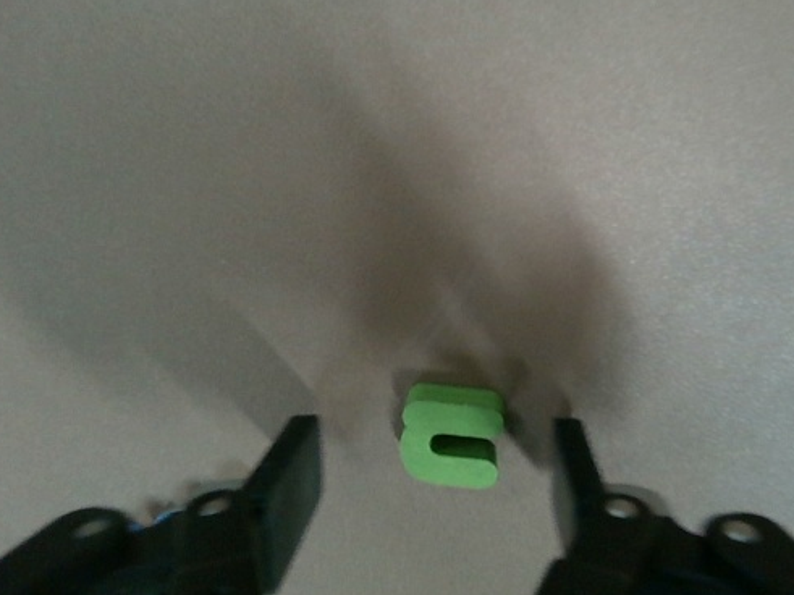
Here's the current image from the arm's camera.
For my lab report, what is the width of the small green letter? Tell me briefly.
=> About 2.4 cm across.
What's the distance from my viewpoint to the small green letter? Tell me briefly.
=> About 14.8 cm.
